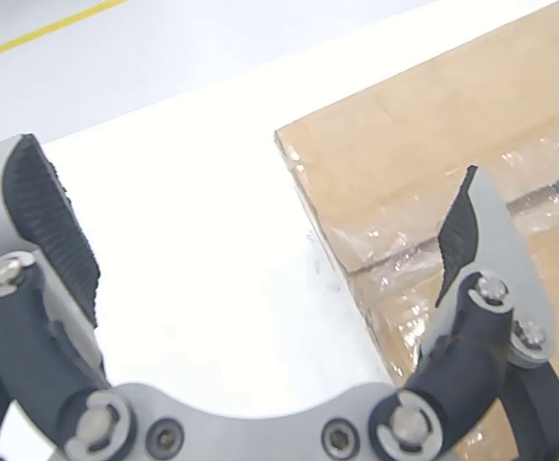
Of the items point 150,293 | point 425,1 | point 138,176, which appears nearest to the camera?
point 150,293

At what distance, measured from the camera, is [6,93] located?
1.784m

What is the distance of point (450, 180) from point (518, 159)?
39mm

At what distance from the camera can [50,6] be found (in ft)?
6.955

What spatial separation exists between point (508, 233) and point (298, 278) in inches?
12.03

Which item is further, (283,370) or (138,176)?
(138,176)

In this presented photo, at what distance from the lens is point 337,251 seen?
230 millimetres

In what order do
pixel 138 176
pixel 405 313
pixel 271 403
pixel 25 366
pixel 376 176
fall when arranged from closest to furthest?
pixel 25 366
pixel 405 313
pixel 376 176
pixel 271 403
pixel 138 176

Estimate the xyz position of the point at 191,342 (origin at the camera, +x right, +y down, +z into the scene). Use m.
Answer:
(-0.081, 0.101, 0.401)

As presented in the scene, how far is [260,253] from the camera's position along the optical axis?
1.396 ft

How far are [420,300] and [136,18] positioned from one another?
207.2 cm

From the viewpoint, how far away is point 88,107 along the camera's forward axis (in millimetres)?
1583

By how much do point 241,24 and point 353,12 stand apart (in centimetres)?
46.2

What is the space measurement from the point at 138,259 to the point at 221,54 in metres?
1.302

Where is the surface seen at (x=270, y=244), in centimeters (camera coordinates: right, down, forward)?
(-0.9, 1.3, 42.7)

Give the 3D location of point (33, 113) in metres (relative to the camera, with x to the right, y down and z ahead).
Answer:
(-1.061, -0.487, 1.654)

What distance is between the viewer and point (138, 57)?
5.452ft

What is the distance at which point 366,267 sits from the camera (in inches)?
8.72

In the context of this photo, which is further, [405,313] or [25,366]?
[405,313]

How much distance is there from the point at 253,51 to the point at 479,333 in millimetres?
1583

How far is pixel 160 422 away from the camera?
6.7 cm

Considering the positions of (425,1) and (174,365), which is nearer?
(174,365)

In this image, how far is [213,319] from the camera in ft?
1.333
